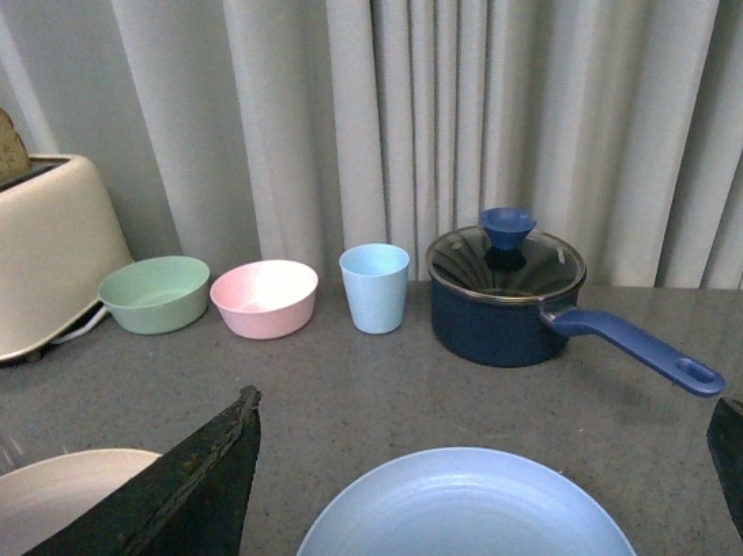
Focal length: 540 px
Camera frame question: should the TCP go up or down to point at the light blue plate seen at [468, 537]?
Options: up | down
down
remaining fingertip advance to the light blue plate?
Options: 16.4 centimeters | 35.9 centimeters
16.4 centimeters
